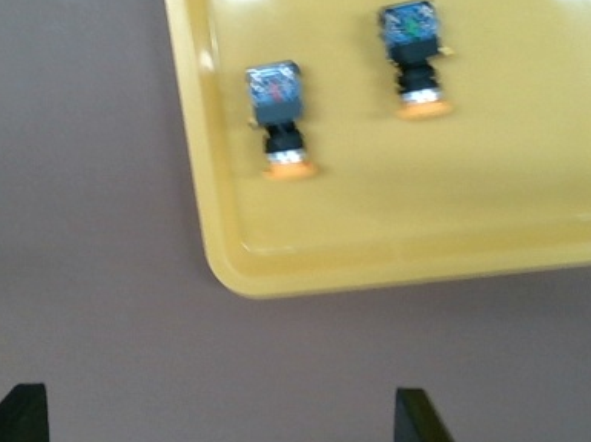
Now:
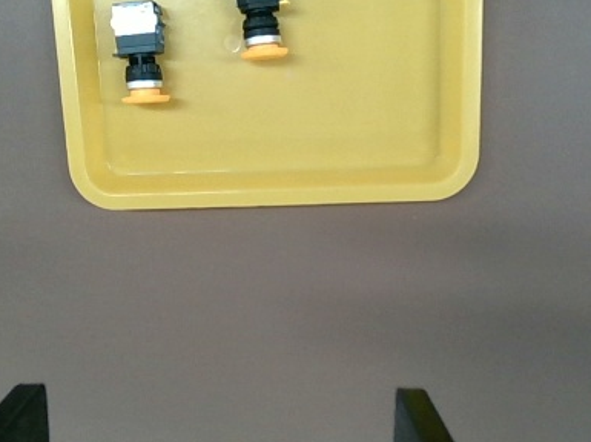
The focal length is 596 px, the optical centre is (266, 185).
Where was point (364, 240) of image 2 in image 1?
[541, 306]
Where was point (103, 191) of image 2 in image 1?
[244, 275]
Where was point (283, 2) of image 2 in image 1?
[443, 49]
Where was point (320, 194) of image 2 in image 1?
[494, 262]
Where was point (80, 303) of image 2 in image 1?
[220, 395]
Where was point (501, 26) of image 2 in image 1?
out of view
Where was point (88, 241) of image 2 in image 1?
[225, 329]
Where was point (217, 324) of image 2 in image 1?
[375, 408]
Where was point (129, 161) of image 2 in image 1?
[268, 239]
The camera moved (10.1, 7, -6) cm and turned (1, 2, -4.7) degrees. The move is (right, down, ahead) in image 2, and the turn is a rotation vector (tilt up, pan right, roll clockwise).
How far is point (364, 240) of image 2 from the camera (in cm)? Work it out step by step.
In image 1: (541, 306)
Lens distortion: small
Without the rotation = (541, 306) rotated by (-1, -2, 4.7) degrees = (506, 336)
Shift in x = 506 − 364 = 142 px
Pixels from centre = 506 − 266 = 240 px
Depth = (focal length × move right − pixels from centre × move ahead) ÷ shift = (596 × 10.1 − 240 × (-6)) ÷ 142 = (6019.6 − (-1440)) ÷ 142 = 7459.6 ÷ 142 = 52.5 cm
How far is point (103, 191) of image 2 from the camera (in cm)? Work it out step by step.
In image 1: (244, 275)
Lens distortion: small
Without the rotation = (244, 275) rotated by (-1, -2, 4.7) degrees = (215, 283)
Shift in x = 215 − 103 = 112 px
Pixels from centre = 215 − 266 = -51 px
Depth = (focal length × move right − pixels from centre × move ahead) ÷ shift = (596 × 10.1 − (-51) × (-6)) ÷ 112 = (6019.6 − 306) ÷ 112 = 5713.6 ÷ 112 = 51.0 cm
